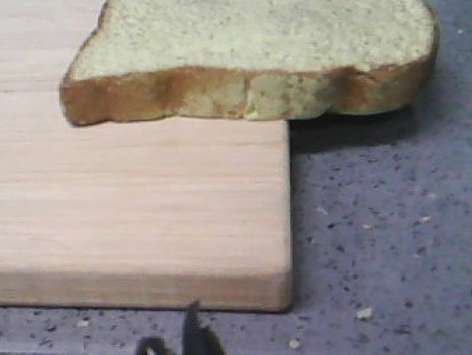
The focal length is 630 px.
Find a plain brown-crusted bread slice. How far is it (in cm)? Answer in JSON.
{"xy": [255, 44], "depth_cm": 24.7}
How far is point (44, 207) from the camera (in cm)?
20.3
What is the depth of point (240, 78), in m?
0.230
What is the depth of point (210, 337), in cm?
11.2
